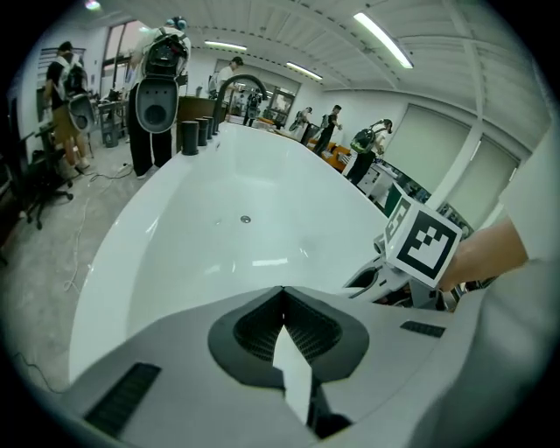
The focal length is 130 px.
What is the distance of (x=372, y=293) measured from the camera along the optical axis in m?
0.14

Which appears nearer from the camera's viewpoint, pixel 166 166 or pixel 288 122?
pixel 166 166

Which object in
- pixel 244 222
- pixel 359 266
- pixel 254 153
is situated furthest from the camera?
pixel 254 153

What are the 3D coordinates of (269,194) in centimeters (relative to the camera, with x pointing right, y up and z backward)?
(-10.3, 24.4, -108.0)

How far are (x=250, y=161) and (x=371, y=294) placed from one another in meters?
1.23

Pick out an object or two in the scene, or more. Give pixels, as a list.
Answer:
- curved faucet (221,96)

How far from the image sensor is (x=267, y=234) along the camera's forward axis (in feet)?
2.56

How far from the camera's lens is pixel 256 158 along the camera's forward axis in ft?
3.63

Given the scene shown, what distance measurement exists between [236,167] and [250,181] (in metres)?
0.18

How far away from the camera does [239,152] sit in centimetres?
103.8

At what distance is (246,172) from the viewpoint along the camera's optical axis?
3.713ft

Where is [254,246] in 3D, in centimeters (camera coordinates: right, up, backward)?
(-14.5, -11.9, -68.9)

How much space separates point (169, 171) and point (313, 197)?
740 mm

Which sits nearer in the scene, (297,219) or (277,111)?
(297,219)

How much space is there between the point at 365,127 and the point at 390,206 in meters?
2.42

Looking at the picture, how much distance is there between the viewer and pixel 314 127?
3.96 metres

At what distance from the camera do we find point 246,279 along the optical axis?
544 millimetres

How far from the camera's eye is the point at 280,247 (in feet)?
2.44
